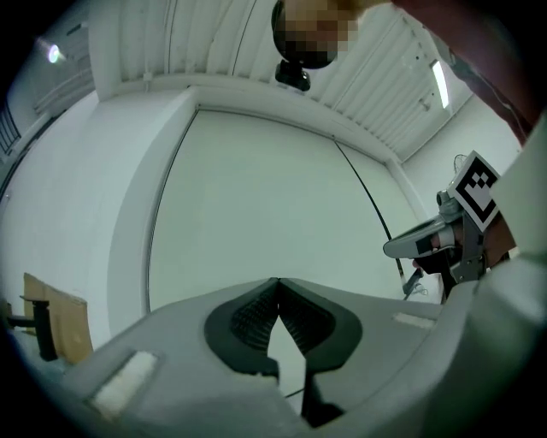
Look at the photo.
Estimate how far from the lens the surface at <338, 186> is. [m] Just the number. 1.021
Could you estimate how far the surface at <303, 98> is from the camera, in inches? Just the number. 47.6
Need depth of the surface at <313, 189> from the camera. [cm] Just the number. 88.2
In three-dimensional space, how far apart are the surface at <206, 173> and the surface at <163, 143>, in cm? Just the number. 28.6
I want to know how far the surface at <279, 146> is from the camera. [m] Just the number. 1.002
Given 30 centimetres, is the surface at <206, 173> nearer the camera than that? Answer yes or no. No.
